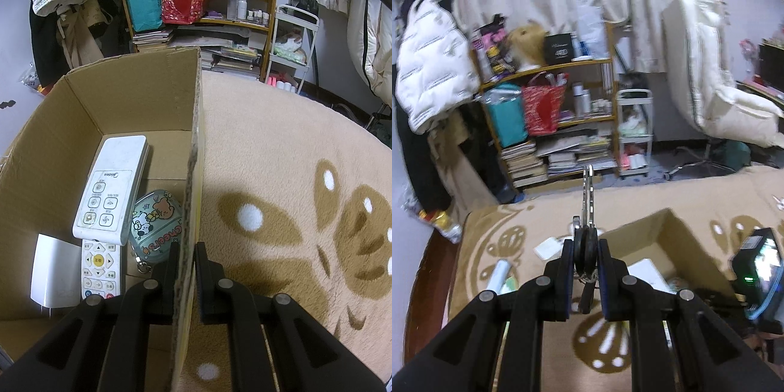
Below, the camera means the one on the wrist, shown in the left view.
The z-distance from the camera to pixel x=115, y=316 is 6.1 centimeters.
From where the picture was taken, the smaller remote at pixel x=101, y=268 is about 14.4 centimeters away.
For pixel x=69, y=282 versus pixel x=321, y=174, closer to the camera is pixel x=69, y=282.
